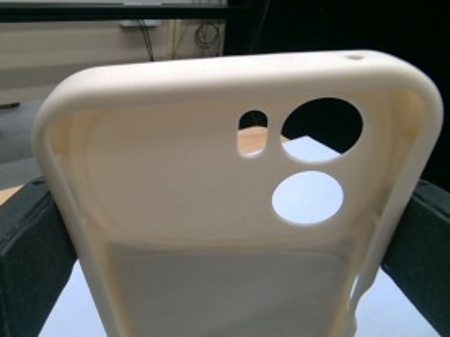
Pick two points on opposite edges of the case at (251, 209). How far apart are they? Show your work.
Actual span ≈ 7.5 cm
Edge pixels: (62, 216), (405, 204)
Apparent span = √((405 − 62)² + (216 − 204)²) = 343 px
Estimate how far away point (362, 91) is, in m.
0.07
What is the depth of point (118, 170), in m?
0.08
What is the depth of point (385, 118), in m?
0.07
